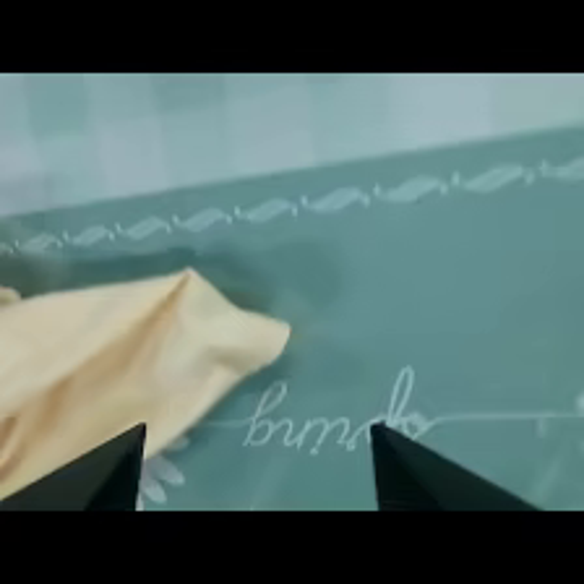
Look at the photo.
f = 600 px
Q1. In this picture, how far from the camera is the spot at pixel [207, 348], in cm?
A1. 31.9

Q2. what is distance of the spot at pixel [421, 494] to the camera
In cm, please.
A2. 15.5

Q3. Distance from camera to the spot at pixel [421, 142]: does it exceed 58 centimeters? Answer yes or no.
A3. no

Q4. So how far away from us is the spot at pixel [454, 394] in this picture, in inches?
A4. 11.5

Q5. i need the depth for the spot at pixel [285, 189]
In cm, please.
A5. 30.0

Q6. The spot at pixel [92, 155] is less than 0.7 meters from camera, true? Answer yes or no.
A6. yes

